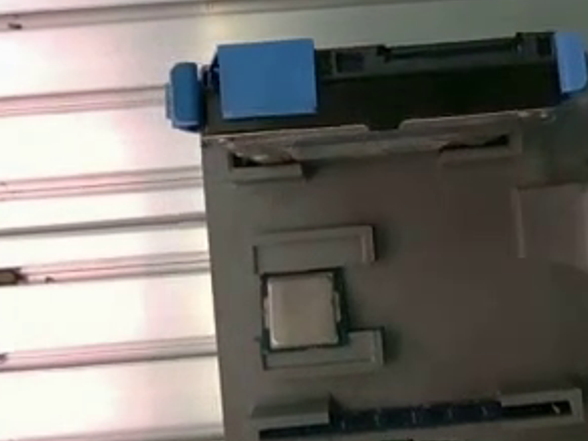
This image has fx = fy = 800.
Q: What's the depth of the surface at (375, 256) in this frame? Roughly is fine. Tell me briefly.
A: Around 367 mm.
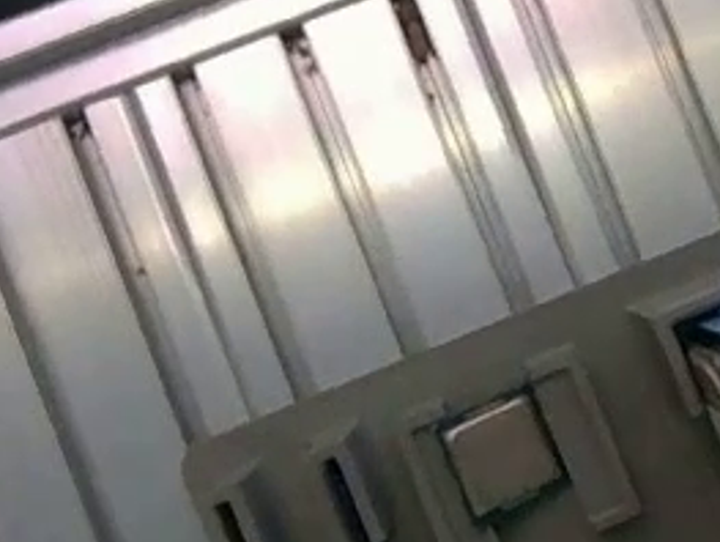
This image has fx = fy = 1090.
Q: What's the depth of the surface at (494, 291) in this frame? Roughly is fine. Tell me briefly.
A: Around 372 mm.
